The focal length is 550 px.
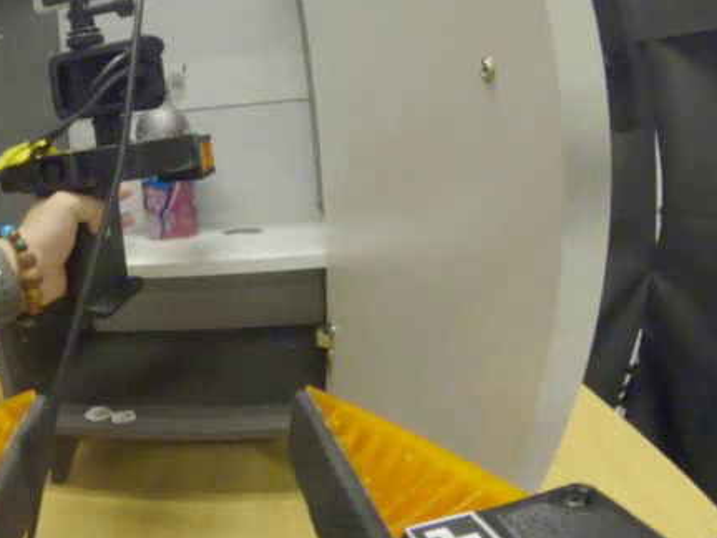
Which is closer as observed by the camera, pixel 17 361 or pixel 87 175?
pixel 87 175

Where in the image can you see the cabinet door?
(430, 82)

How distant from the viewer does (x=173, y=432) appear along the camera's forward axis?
508 mm

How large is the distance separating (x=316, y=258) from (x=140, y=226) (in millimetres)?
264

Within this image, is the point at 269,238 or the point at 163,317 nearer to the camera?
the point at 269,238

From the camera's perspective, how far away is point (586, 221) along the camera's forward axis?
114 mm

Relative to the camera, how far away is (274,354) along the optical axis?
2.301 feet

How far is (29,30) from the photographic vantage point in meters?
0.502

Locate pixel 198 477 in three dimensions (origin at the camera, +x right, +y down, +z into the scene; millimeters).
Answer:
(-173, 298, 596)

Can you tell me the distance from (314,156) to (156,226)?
0.833 ft

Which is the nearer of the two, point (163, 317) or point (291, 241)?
point (291, 241)

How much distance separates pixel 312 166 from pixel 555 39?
644 mm

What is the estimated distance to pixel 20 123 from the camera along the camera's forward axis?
1.615 feet

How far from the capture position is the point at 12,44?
460mm

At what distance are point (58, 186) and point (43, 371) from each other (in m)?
0.316

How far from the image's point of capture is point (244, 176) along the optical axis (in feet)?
2.342

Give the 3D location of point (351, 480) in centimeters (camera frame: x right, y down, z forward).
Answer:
(0.2, 5.4, 11.4)

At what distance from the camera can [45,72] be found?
1.813ft
